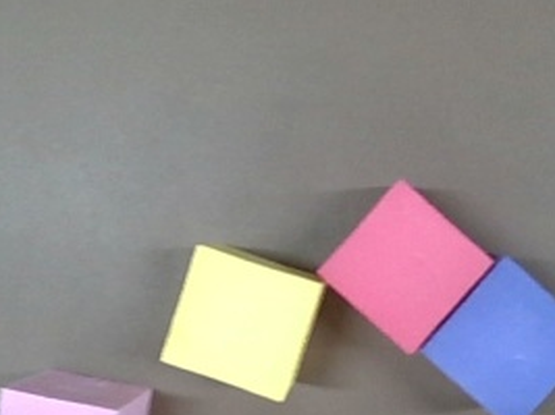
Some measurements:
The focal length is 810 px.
(1) To put the yellow block at pixel <246, 314> on the opposite side of the matt pink foam cube at pixel <406, 264> in the camera's view, should it be moved right or left?
A. right B. left
Solution: A
(2) If a cloth were dragged sideways across the view toward the right, which would be the final one it met, the matt pink foam cube at pixel <406, 264> or the yellow block at pixel <246, 314>?
A. the matt pink foam cube B. the yellow block
Solution: A
